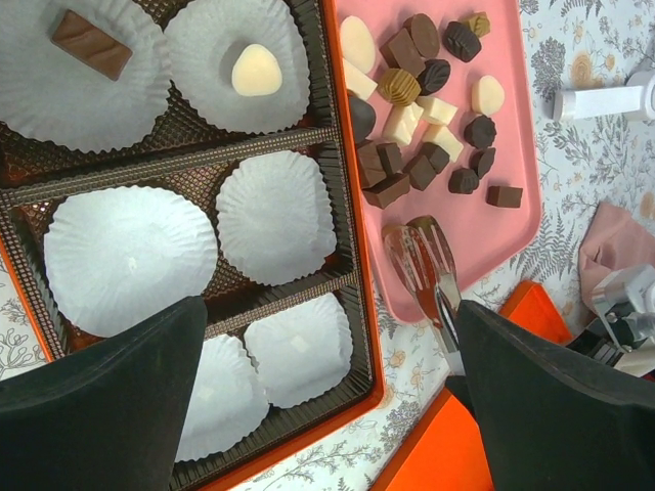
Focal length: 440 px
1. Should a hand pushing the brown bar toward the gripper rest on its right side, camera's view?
No
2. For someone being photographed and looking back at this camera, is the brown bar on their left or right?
Right
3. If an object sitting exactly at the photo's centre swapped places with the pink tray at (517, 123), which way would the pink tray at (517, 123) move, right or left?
Left
